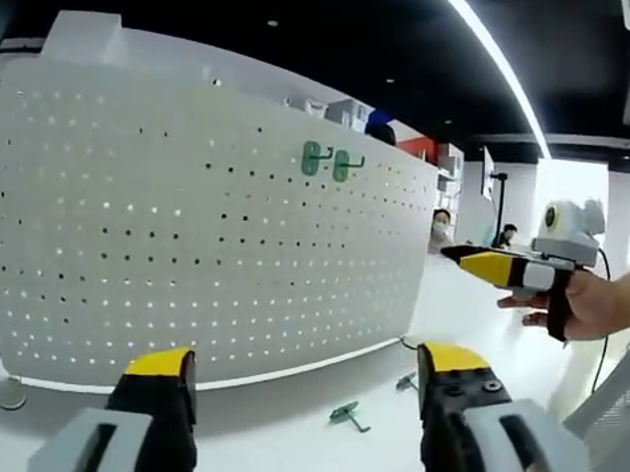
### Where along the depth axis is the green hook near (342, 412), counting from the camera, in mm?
The green hook near (342, 412) sits about 307 mm away.

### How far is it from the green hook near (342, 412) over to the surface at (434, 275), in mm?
They're about 1131 mm apart.

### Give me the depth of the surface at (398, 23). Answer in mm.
Roughly 1983 mm.

